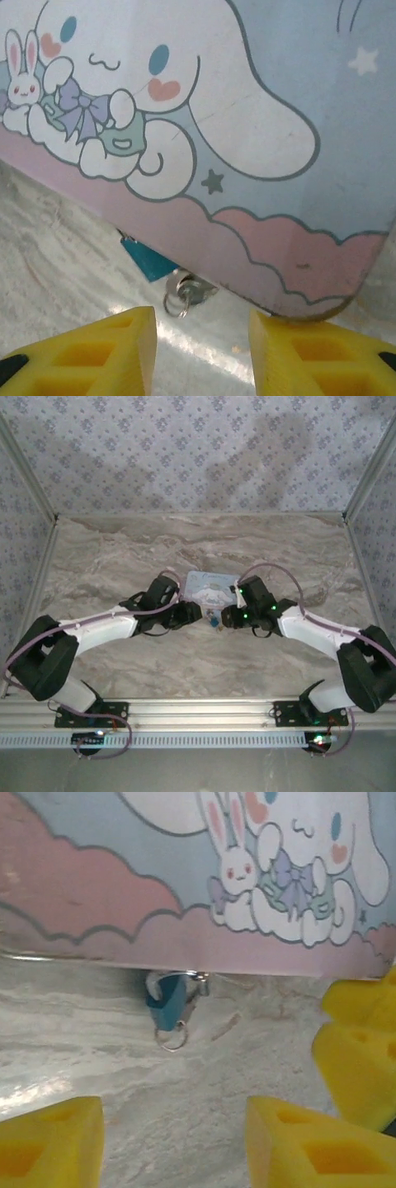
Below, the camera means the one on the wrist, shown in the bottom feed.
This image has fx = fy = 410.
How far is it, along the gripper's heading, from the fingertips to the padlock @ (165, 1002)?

7.1 cm.

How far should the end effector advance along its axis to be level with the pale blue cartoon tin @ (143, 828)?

1.2 cm.

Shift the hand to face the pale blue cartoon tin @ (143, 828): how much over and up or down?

0.5 cm to the left / 6.1 cm up.

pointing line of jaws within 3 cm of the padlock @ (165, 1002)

Yes.

